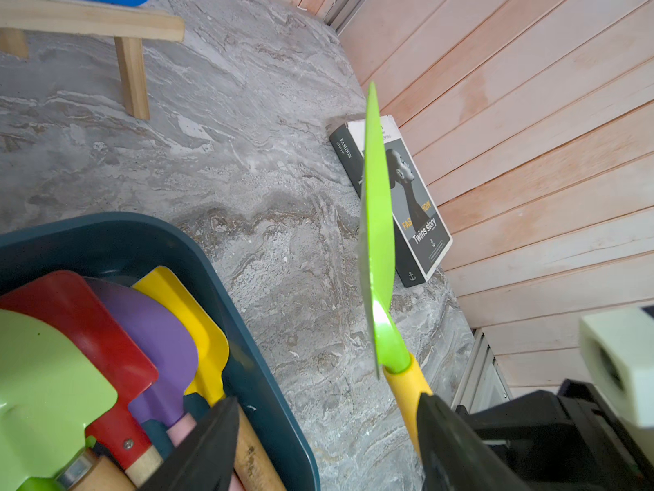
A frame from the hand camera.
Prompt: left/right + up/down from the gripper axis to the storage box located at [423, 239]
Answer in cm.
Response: right by 16.7 cm and down by 11.2 cm

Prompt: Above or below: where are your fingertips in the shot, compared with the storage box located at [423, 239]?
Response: below

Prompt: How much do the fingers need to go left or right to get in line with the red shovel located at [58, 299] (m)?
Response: left by 0.156 m

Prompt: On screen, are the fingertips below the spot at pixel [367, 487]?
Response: no

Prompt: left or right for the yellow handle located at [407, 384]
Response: right

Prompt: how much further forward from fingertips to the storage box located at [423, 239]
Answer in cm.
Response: 37.5 cm

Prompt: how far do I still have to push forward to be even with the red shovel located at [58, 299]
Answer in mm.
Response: 68 mm

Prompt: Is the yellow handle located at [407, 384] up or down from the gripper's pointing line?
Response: down

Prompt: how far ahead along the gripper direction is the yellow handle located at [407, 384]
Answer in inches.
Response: 1.1 in

